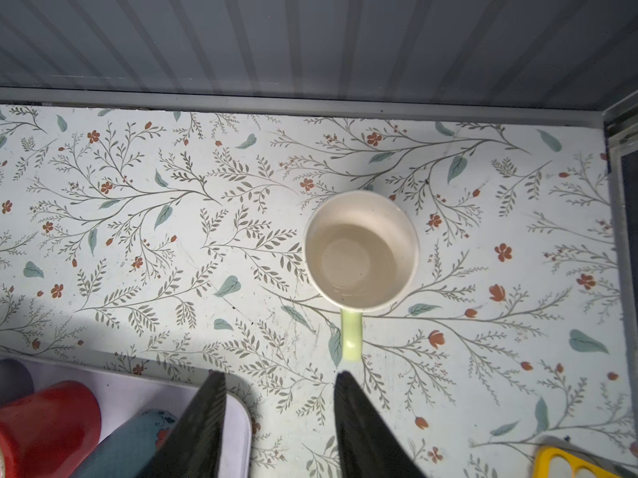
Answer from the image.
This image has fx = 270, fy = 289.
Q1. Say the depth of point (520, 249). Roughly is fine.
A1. 30 cm

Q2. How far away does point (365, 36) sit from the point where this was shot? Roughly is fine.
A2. 27 cm

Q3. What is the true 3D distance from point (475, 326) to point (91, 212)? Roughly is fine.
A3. 46 cm

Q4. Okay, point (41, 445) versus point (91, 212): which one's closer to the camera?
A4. point (41, 445)

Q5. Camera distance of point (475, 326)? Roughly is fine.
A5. 29 cm

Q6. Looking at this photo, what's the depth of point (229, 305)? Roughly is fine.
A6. 29 cm

